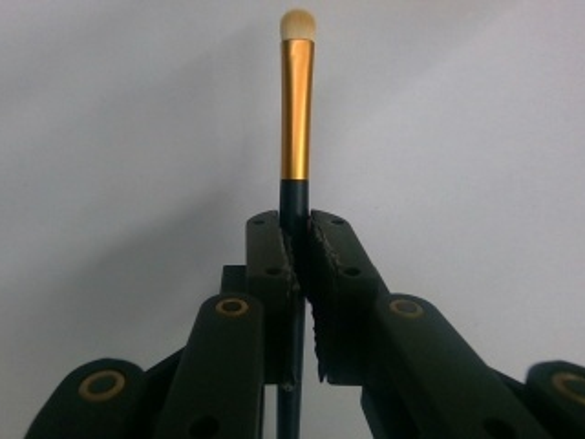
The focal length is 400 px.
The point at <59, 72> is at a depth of 12 cm.
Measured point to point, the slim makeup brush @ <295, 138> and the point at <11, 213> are 9 cm apart.
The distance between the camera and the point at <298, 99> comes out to 9 cm.
